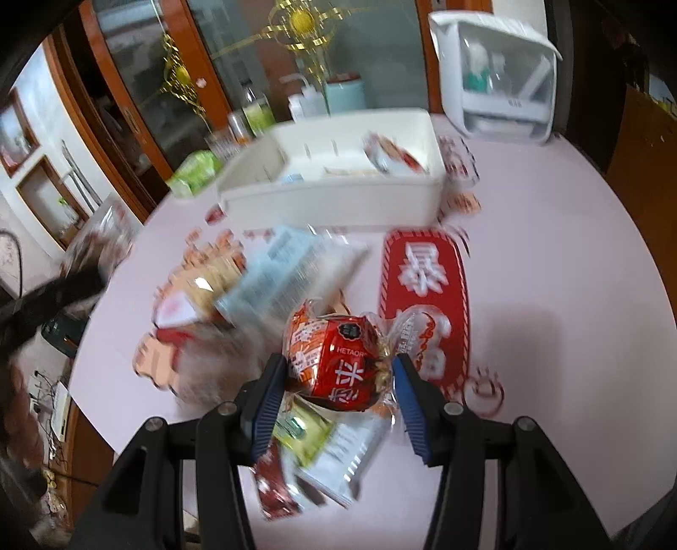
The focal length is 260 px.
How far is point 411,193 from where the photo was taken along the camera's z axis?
0.846ft

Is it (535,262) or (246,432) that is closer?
(246,432)

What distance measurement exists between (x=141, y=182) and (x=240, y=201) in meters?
1.216

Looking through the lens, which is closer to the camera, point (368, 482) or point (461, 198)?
point (368, 482)

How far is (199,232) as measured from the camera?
423 mm

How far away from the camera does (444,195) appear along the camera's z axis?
1.112 ft

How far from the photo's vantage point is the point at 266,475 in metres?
0.178

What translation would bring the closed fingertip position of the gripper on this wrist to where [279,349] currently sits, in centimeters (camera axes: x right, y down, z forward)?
(-5.8, 1.9, 10.9)

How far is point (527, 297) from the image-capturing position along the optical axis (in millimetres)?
228

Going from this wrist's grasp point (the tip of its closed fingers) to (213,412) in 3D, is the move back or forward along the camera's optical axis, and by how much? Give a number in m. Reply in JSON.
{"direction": "back", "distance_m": 0.058}

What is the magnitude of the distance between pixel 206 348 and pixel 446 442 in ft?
0.739

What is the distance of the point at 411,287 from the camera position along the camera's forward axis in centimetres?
26.8

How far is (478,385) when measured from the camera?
19.6 centimetres

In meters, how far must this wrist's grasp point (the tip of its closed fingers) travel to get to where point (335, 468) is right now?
0.110

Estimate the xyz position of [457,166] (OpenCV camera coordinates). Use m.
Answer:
(0.204, -0.215, 0.377)

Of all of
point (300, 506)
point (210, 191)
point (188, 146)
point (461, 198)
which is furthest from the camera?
point (188, 146)

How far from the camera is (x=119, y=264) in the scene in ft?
1.526

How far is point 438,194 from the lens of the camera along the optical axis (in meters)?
0.258

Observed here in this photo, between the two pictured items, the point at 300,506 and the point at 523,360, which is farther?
the point at 523,360

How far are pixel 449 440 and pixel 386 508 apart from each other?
16.1 cm

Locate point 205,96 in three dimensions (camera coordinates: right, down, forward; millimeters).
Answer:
(-420, -608, 553)

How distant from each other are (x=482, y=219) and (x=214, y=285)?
358mm

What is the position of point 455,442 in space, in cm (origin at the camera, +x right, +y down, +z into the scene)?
(3.3, 4.4, 6.0)

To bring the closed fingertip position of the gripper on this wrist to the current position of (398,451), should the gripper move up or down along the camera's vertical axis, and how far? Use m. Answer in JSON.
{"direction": "down", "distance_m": 0.097}

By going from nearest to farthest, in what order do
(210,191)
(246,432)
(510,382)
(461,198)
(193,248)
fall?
(246,432)
(510,382)
(461,198)
(193,248)
(210,191)

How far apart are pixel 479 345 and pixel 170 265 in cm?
47.7

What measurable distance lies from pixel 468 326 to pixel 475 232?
0.134 m
